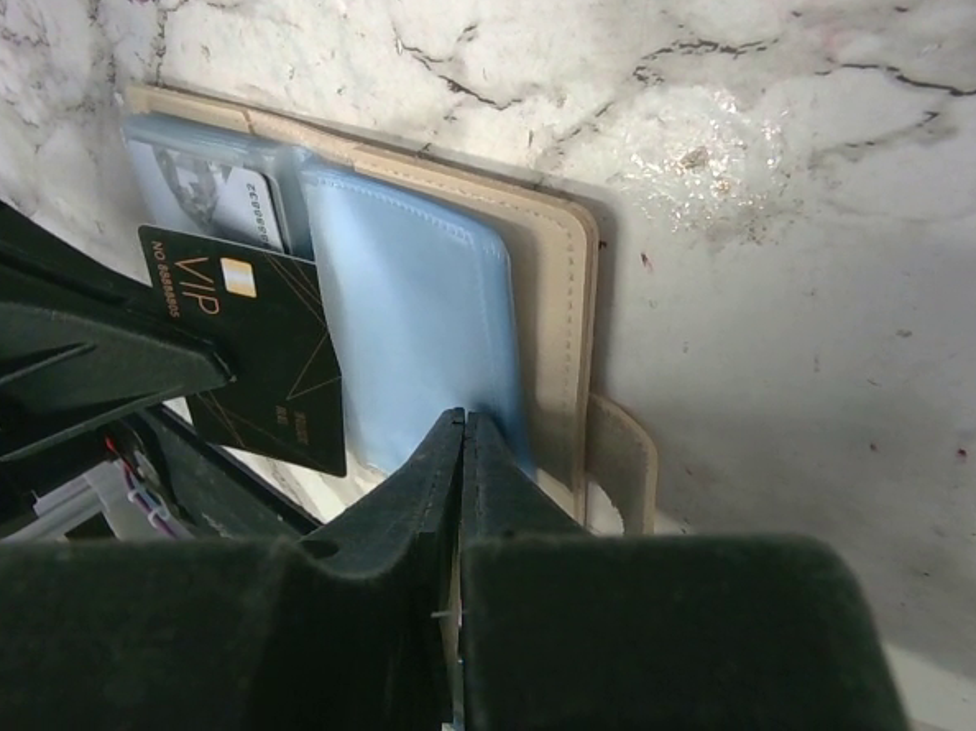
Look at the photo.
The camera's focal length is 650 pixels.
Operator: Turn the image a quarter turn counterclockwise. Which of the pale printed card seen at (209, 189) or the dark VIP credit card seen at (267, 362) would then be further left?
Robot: the pale printed card
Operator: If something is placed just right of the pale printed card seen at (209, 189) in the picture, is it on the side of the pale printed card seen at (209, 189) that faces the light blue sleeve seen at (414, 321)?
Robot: yes
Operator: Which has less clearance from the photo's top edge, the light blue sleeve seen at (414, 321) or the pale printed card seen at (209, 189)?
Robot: the pale printed card
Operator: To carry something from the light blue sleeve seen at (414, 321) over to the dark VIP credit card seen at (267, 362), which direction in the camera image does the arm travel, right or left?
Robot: left
